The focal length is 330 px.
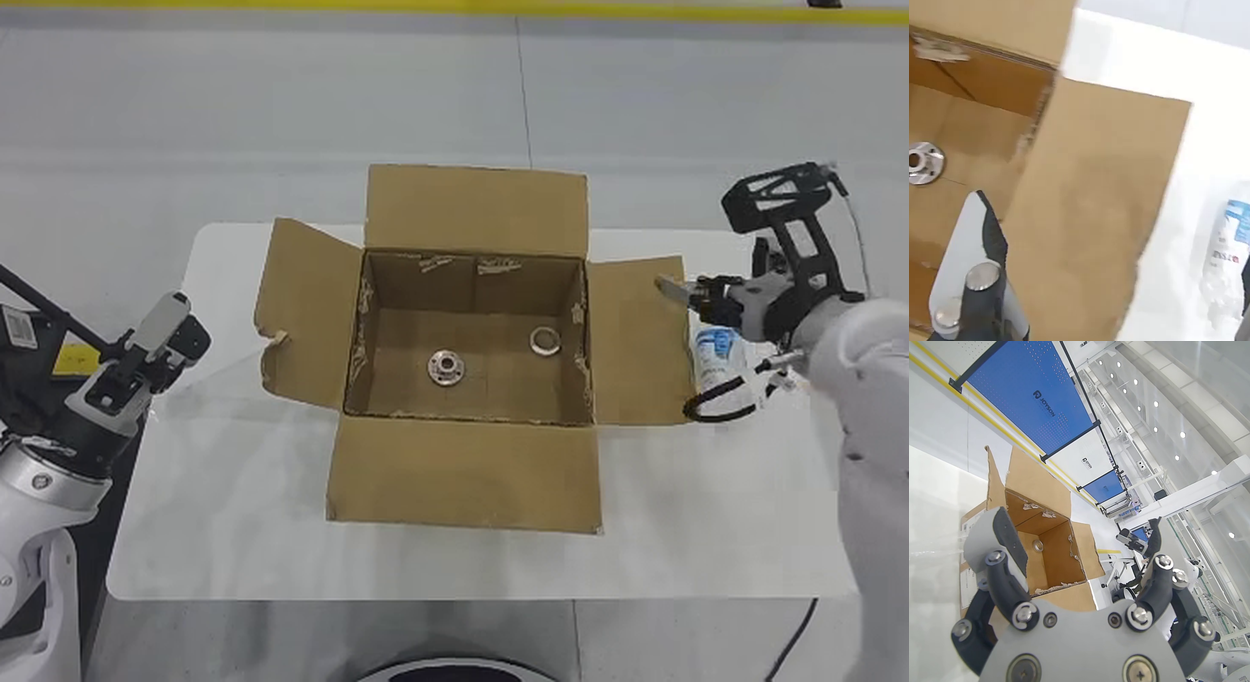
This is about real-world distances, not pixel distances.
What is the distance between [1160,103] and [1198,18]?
1051mm

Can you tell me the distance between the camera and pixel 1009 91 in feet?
1.276

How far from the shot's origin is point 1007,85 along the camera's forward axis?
1.227 ft

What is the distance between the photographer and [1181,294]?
1.295 feet

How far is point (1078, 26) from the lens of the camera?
18.67 inches

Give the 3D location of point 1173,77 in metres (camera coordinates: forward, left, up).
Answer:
(0.441, -0.128, 0.125)

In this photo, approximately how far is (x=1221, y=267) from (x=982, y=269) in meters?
0.327

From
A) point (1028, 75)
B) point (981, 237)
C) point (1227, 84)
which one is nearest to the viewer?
point (981, 237)

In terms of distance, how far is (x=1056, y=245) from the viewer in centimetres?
26.2

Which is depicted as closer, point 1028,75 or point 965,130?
point 1028,75

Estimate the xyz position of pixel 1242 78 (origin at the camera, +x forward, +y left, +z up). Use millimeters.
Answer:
(427, -227, 125)

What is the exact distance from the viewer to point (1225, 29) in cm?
109.0

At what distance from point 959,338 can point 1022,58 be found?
0.260 meters

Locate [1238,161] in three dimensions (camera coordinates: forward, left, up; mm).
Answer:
(409, -209, 7)

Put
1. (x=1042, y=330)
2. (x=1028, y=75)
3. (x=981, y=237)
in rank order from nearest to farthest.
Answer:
1. (x=981, y=237)
2. (x=1042, y=330)
3. (x=1028, y=75)

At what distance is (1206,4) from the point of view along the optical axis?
111.9 cm

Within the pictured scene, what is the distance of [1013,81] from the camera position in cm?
35.4

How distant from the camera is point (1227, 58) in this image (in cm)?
43.5

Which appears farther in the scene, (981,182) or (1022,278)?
(981,182)

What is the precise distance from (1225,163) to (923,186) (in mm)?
391

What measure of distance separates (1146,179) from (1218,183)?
0.207 m

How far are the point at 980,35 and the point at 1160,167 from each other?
19.7 centimetres

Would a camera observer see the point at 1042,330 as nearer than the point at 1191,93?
Yes
